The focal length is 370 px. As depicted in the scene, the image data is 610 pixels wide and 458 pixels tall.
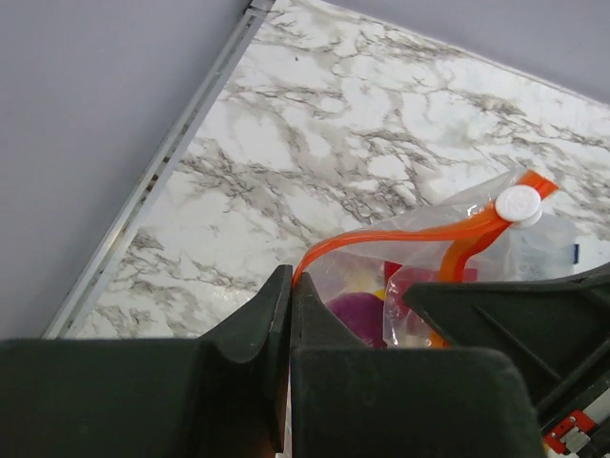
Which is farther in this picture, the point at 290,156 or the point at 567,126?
the point at 567,126

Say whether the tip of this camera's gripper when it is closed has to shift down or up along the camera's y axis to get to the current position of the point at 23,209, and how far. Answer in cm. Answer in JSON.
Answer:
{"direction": "up", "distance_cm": 4.2}

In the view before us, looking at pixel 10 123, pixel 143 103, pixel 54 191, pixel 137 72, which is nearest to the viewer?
pixel 10 123

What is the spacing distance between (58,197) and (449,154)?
49.7 centimetres

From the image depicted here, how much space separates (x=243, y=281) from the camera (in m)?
0.458

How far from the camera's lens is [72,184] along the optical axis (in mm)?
404

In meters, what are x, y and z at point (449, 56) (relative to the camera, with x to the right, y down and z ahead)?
(0.228, -0.284, 0.595)

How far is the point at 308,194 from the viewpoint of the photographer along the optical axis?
50.0 centimetres

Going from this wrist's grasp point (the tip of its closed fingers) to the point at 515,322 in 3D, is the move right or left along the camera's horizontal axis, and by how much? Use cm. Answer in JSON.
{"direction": "right", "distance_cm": 10.5}

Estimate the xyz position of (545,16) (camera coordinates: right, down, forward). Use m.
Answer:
(0.335, -0.305, 0.520)

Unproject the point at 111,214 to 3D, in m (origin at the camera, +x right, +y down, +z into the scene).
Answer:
(-0.258, -0.025, 0.487)

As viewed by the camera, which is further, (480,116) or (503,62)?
(503,62)

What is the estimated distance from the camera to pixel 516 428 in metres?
0.029

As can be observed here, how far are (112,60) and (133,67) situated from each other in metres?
0.037

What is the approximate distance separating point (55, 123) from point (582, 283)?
0.428 metres

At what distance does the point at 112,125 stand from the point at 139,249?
14.9 cm

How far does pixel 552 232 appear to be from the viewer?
1.525 feet

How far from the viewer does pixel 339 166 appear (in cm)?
51.7

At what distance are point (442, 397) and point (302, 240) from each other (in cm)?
45.0

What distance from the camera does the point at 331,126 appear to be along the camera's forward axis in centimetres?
53.7

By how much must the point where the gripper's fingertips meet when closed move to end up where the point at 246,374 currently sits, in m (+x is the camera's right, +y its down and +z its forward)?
(-0.001, -0.001, -0.102)

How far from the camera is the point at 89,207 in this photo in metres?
0.444

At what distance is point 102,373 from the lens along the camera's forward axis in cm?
3.1

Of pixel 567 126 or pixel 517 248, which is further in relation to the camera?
pixel 567 126

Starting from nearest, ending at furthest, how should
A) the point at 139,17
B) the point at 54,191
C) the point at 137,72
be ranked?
1. the point at 54,191
2. the point at 139,17
3. the point at 137,72

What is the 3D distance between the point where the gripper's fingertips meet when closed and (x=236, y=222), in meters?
0.343

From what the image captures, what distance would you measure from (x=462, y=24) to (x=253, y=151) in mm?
386
